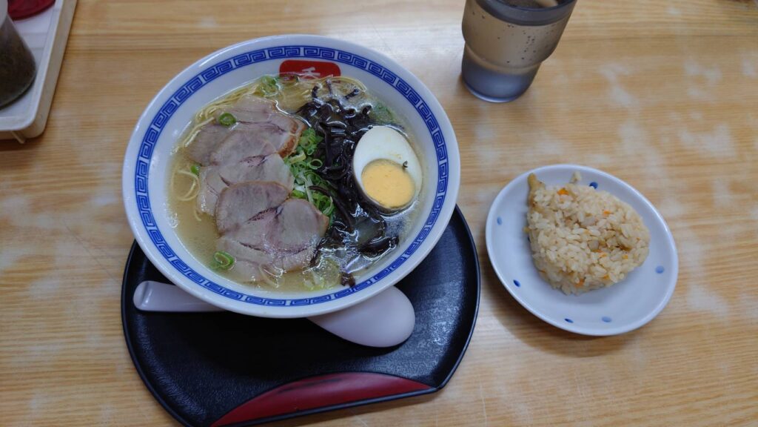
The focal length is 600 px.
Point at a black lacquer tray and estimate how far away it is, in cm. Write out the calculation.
Position in the image: (300, 348)
Endpoints: (139, 372), (473, 321)
Size in pixels = sqrt((473 - 139)^2 + (372 - 321)^2) = 338 px
Actual size ≈ 21.5 cm
Depth = focal length * actual size / size in pixels = 600 * 21.5 / 338 = 38.2 cm
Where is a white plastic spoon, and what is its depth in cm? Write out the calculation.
Position in the image: (343, 324)
Endpoints: (135, 296), (413, 324)
Size in pixels = sqrt((413 - 135)^2 + (324 - 296)^2) = 279 px
Actual size ≈ 17.5 cm
Depth = focal length * actual size / size in pixels = 600 * 17.5 / 279 = 37.6 cm
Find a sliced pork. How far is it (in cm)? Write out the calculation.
Position in the image: (251, 127)
Endpoints: (187, 148), (304, 124)
Size in pixels = sqrt((304 - 187)^2 + (148 - 124)^2) = 119 px
Actual size ≈ 8.7 cm
Depth = focal length * actual size / size in pixels = 600 * 8.7 / 119 = 43.9 cm
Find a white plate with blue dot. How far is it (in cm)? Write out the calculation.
Position in the image: (594, 303)
Endpoints: (487, 216), (668, 302)
Size in pixels = sqrt((668 - 487)^2 + (302 - 216)^2) = 200 px
Actual size ≈ 14.5 cm
Depth = focal length * actual size / size in pixels = 600 * 14.5 / 200 = 43.5 cm
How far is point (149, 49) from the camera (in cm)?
51.9
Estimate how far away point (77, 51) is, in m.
0.514
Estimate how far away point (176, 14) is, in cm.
54.0
